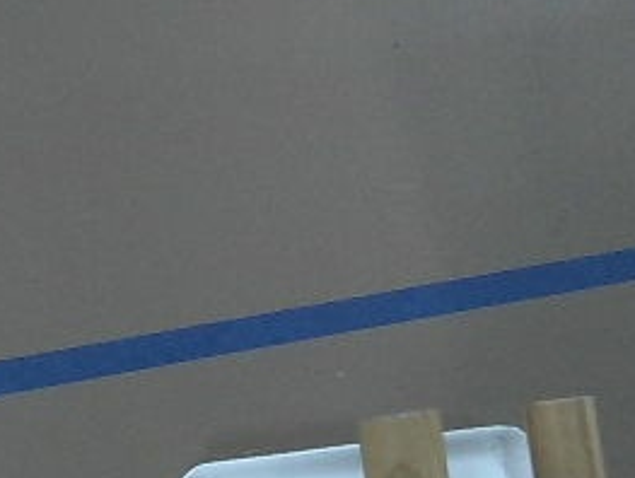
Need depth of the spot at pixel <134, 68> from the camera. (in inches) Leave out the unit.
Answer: 13.4
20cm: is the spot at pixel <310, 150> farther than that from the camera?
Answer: Yep.
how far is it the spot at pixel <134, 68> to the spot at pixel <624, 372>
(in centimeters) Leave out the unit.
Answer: 17.4
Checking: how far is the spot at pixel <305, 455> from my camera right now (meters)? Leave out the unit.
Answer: 0.317
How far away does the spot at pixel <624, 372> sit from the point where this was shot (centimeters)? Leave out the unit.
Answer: 34.3
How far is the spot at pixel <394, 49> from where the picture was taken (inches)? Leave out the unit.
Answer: 14.0
